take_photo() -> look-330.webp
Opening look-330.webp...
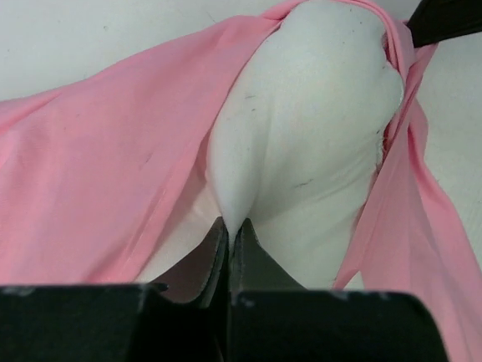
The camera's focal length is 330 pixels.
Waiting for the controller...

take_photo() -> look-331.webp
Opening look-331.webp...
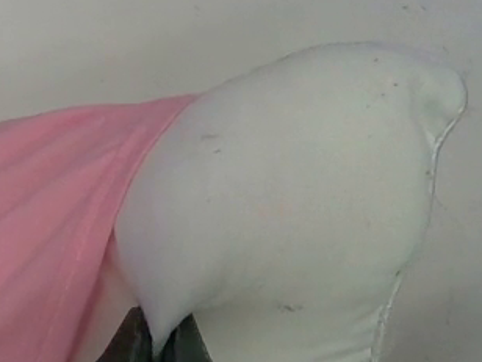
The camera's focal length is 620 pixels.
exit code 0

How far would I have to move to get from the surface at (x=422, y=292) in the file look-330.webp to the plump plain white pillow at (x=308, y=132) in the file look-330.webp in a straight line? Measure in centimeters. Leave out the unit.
19.6
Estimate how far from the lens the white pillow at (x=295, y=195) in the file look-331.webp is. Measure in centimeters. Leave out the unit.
15.4
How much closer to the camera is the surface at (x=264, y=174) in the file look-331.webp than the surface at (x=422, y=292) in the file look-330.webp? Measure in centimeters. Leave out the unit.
11.2
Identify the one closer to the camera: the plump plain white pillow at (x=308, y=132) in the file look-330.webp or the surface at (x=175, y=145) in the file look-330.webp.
plump plain white pillow at (x=308, y=132) in the file look-330.webp
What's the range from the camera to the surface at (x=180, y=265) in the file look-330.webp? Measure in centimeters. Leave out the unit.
9.0
